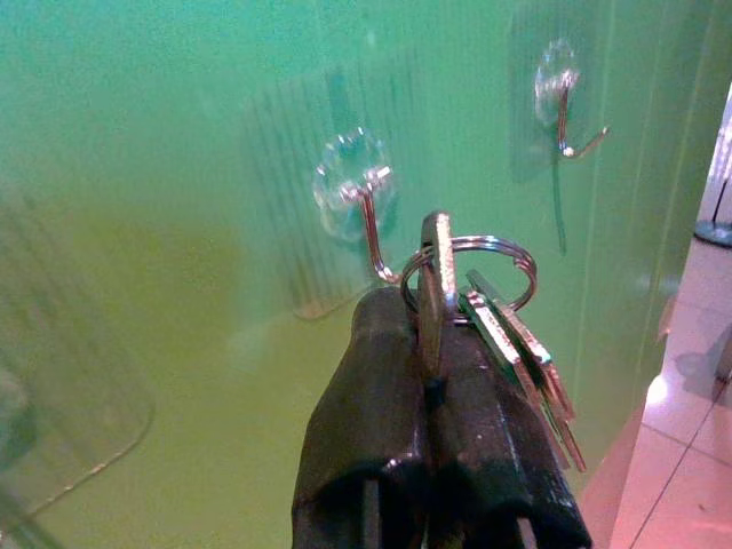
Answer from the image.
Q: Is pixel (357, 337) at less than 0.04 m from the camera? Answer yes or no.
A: No
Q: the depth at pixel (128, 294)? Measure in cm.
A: That's 10.3 cm.
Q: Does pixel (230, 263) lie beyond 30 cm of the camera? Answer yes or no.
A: No
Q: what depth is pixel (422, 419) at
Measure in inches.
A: About 2.5 in.
